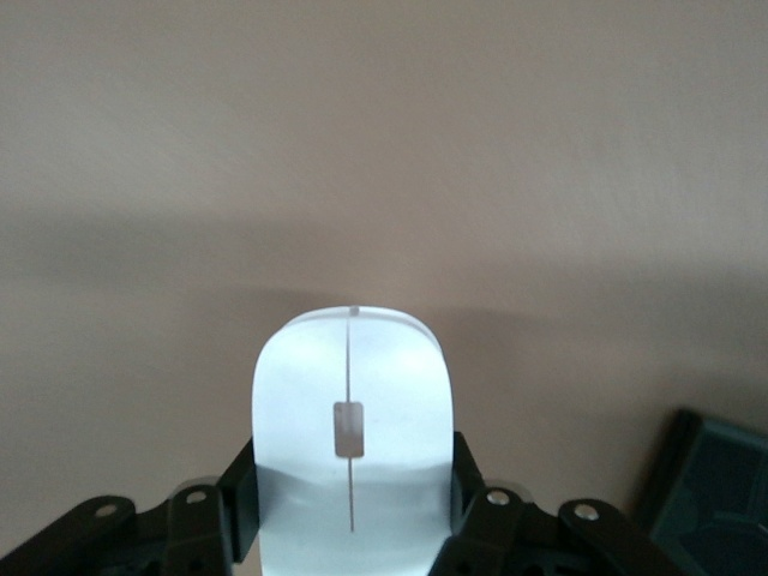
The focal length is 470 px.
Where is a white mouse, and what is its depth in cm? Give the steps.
Pixel: (353, 407)
Endpoints: (253, 441), (451, 441)
Apparent size = 451 - 253 = 198 px
Actual size ≈ 5.3 cm
Distance from the camera = focal length · actual size / apparent size = 470 · 5.3 / 198 = 12.6 cm
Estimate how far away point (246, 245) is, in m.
0.195
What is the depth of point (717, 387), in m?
0.194
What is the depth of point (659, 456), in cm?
19.6
